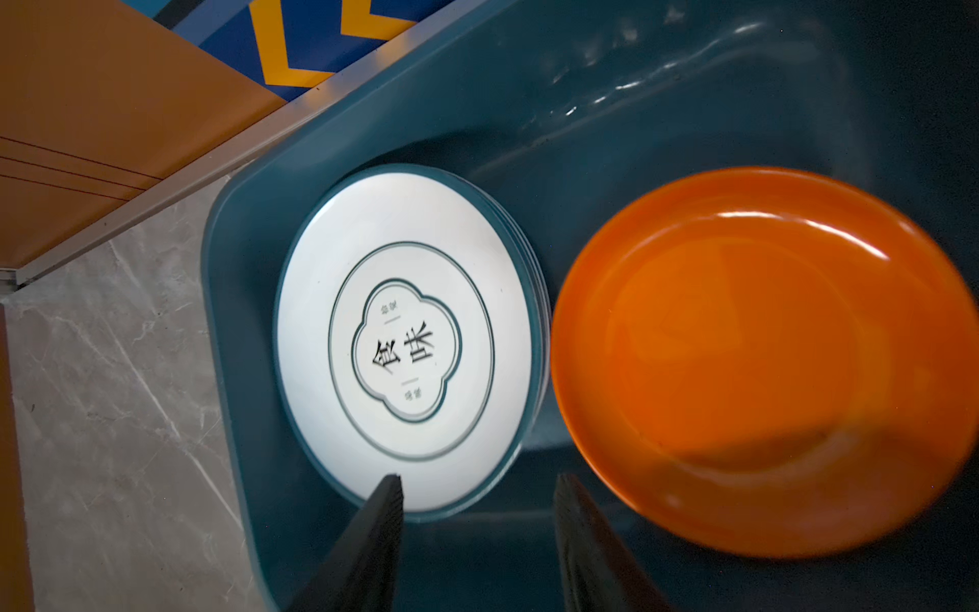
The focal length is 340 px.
<question>Robot, how far are your fingertips from the plastic bin @ column 662, row 96?</question>
<answer>Around 0.188 metres, I'd say.</answer>
